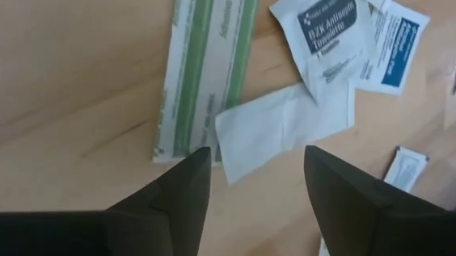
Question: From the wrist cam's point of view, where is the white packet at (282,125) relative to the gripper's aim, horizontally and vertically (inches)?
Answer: right 0.5in; up 0.2in

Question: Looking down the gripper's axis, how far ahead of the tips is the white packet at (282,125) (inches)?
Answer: about 0.7in

